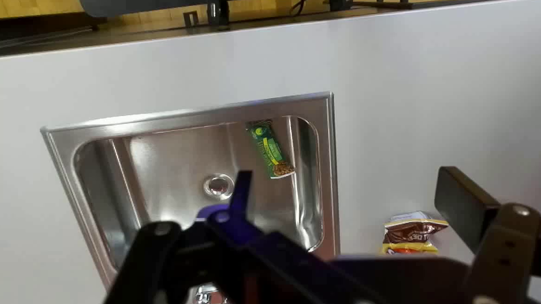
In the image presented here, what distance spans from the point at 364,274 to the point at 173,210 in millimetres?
729

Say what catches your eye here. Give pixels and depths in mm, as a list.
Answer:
- wrappers [411,235]: 695 mm
- packet [269,149]: 709 mm

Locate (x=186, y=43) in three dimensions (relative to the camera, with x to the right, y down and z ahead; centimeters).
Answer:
(-12.8, -16.6, 52.3)

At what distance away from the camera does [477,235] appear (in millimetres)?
127

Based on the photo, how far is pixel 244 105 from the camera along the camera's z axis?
558 millimetres

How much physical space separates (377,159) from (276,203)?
0.838 feet

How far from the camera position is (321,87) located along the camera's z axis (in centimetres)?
56.7

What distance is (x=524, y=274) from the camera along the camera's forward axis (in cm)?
8.0

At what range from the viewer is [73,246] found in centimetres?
65.8

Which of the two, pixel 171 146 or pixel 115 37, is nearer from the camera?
pixel 115 37

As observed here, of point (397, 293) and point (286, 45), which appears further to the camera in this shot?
point (286, 45)

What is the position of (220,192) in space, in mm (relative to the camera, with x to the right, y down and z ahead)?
(-111, 89, 759)

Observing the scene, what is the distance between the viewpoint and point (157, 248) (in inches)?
4.00

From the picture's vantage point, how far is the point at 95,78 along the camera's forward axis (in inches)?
21.00

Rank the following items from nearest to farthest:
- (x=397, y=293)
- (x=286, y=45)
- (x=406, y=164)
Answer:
(x=397, y=293)
(x=286, y=45)
(x=406, y=164)

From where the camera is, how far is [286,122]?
0.696 metres

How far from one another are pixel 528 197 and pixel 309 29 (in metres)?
0.592

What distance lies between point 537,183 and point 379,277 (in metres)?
0.799
